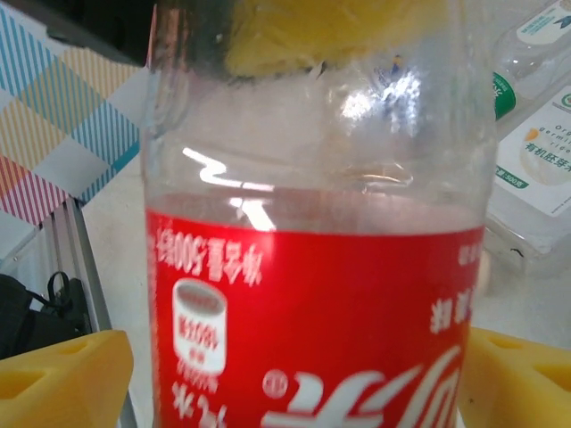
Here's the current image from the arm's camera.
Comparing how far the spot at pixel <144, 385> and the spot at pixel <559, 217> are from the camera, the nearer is the spot at pixel <559, 217>.
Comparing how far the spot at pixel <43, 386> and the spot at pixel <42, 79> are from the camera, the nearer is the spot at pixel <43, 386>.
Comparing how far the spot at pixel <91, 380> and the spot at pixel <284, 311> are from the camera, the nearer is the spot at pixel <284, 311>.
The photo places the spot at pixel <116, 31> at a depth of 0.07 m.
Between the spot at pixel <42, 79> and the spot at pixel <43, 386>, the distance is 0.60 m.
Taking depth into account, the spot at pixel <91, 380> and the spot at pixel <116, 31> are 0.08 m apart.
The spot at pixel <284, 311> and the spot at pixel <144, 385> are 0.36 m apart.
